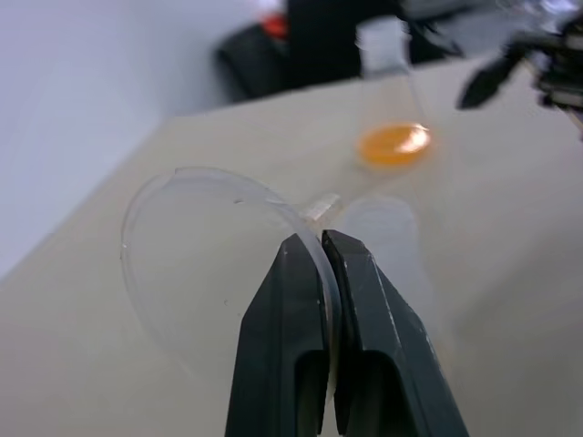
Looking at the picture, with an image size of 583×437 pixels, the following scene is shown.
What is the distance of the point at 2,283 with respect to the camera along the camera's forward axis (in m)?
0.528

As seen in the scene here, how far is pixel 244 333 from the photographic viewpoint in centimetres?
6.1

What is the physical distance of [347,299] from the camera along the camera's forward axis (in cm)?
6.6

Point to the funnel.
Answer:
(197, 264)

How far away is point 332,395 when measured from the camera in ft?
0.230

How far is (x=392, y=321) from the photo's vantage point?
0.062 m

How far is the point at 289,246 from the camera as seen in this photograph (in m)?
0.077

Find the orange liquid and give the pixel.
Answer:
(393,146)

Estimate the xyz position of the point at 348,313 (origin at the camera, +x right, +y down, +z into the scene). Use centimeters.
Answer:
(1.0, 1.7, 6.4)

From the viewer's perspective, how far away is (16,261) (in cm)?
54.2

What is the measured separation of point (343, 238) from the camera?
0.279 ft

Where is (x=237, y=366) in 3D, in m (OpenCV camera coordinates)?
(-0.009, 0.024, 0.058)
